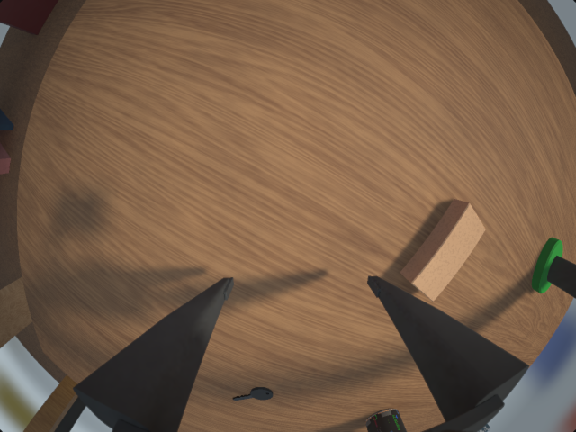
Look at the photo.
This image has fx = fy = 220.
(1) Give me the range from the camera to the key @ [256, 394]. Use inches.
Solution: Relative to the camera, the key @ [256, 394] sits at a depth of 7.5 inches.
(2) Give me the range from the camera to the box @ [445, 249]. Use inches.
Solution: Relative to the camera, the box @ [445, 249] sits at a depth of 5.4 inches.
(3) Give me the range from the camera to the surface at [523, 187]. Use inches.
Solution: Relative to the camera, the surface at [523, 187] sits at a depth of 5.9 inches.
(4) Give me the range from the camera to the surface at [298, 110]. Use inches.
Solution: Relative to the camera, the surface at [298, 110] sits at a depth of 5.3 inches.
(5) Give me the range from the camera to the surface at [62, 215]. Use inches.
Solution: Relative to the camera, the surface at [62, 215] sits at a depth of 5.7 inches.
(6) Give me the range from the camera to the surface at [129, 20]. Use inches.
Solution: Relative to the camera, the surface at [129, 20] sits at a depth of 4.2 inches.
